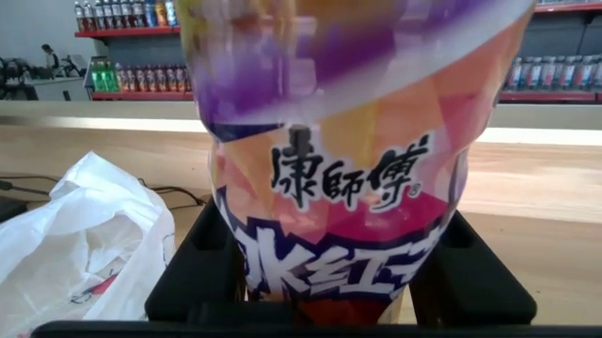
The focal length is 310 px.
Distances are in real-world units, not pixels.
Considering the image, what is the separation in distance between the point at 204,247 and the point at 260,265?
0.021m

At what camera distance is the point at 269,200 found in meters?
0.062

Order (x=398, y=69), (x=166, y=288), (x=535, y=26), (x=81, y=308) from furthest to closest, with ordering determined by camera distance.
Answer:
(x=535, y=26), (x=81, y=308), (x=166, y=288), (x=398, y=69)

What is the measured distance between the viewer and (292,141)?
55 mm

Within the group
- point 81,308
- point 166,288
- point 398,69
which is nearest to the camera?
point 398,69

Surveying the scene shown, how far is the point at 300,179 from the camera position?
2.29 inches

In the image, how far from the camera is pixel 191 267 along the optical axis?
75mm

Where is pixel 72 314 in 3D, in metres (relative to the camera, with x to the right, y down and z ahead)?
(-0.234, 0.150, 0.313)

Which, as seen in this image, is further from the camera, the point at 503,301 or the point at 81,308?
the point at 81,308

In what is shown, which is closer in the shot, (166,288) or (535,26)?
(166,288)

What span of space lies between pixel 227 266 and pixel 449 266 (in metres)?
0.055

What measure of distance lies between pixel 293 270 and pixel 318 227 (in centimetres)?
1.4

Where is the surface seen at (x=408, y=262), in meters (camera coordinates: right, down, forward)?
(0.025, 0.021, 0.070)

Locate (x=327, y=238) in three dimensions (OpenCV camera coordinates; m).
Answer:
(0.006, 0.015, 0.063)

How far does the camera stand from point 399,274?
0.235ft

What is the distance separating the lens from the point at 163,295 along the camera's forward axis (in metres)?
0.068

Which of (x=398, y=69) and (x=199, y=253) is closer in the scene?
(x=398, y=69)

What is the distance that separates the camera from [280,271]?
0.071 metres

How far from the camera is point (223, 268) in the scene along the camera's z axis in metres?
0.075

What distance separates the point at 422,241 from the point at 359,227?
1.6 cm

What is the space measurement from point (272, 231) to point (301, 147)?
0.82 inches

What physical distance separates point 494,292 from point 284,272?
0.048 metres

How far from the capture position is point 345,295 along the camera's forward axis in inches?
2.88
